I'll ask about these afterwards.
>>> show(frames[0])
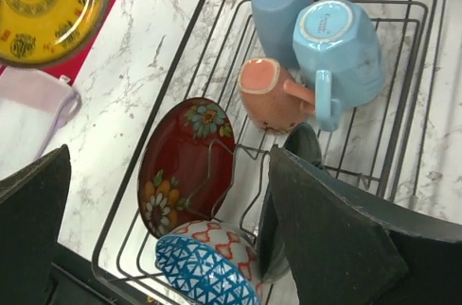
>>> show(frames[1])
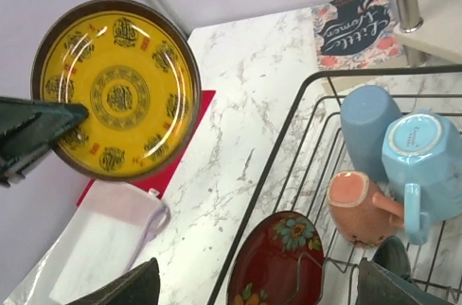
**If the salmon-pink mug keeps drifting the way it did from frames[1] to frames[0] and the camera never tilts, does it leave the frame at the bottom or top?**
Top.

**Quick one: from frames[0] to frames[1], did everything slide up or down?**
Down.

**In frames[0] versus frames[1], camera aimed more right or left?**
Right.

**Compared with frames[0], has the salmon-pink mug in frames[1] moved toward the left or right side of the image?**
Right.

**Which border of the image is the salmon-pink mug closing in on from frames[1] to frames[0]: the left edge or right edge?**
Left edge.

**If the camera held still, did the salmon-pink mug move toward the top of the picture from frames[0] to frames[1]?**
No.

